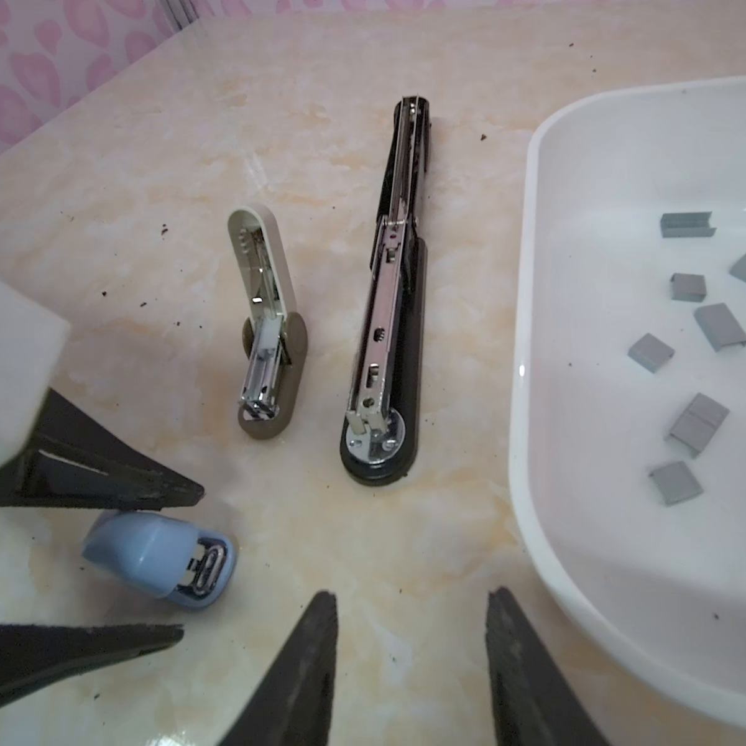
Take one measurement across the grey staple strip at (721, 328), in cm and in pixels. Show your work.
Real size ≈ 2.1 cm
Edges: (706, 306), (732, 344)
Size in pixels = √((732 - 706)² + (344 - 306)²) = 46 px
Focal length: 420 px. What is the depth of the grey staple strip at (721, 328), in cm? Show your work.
Distance = focal length · real size / size in pixels = 420 · 2.1 / 46 = 19.2 cm
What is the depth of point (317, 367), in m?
0.24
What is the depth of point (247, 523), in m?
0.19
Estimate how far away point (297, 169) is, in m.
0.36
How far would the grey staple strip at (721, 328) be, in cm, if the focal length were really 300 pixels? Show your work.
Distance = focal length · real size / size in pixels = 300 · 2.1 / 46 = 13.7 cm
